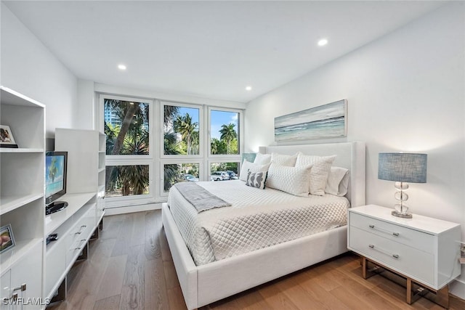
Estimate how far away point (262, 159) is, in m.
3.23
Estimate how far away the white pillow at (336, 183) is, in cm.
233.0
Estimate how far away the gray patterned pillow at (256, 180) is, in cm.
265.2
